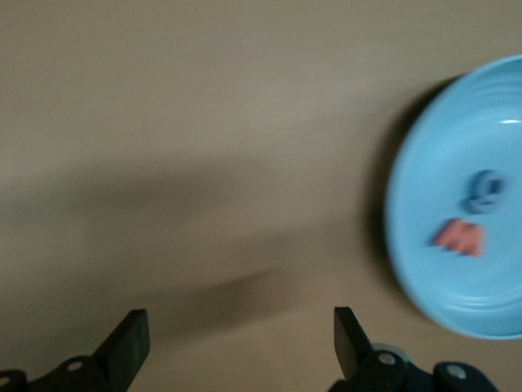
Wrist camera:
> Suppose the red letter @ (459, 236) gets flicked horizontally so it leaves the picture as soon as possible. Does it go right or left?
Right.
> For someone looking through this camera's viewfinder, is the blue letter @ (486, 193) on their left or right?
Right.
